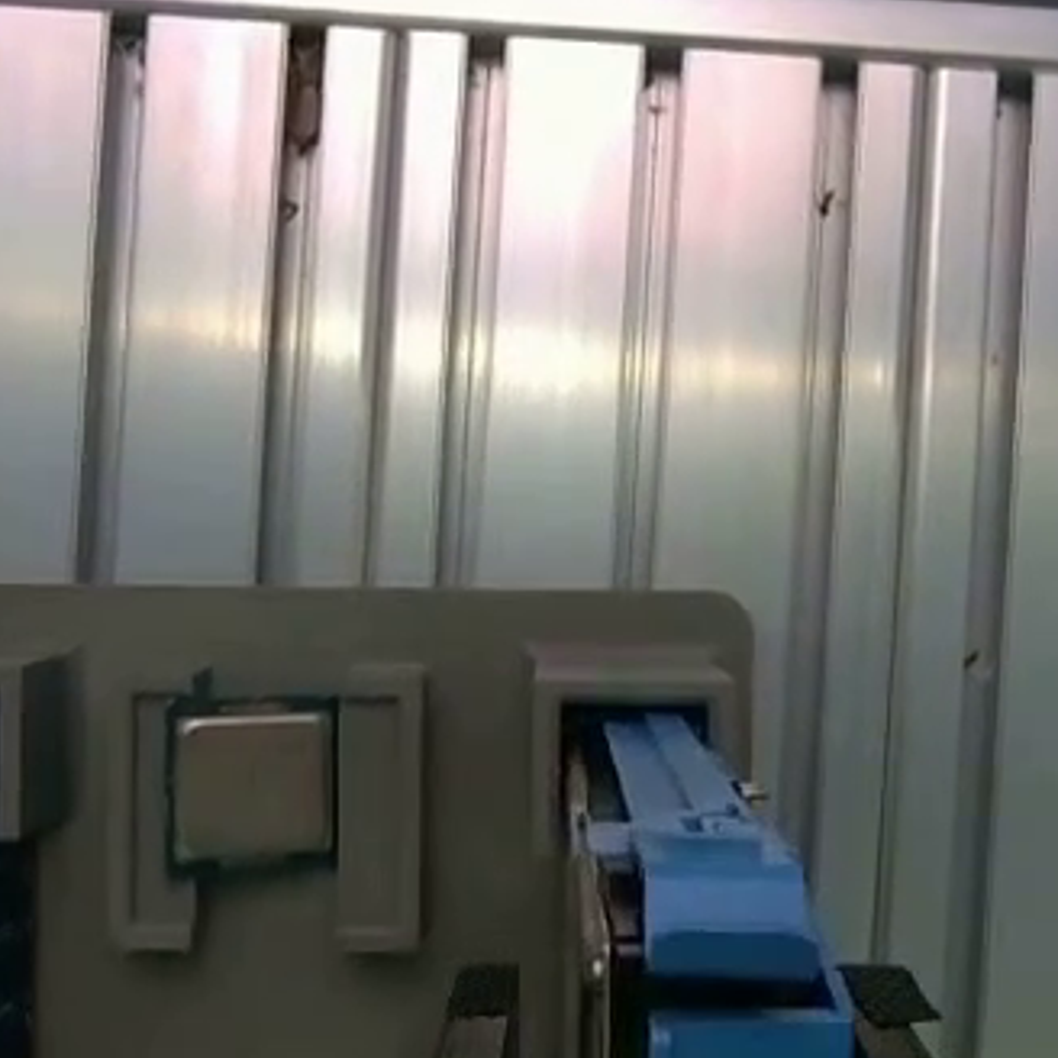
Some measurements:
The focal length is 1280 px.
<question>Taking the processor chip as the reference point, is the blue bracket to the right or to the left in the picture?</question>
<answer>right</answer>
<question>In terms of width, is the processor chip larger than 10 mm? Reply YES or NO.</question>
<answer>YES</answer>
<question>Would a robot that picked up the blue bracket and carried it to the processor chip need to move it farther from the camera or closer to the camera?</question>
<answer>farther</answer>
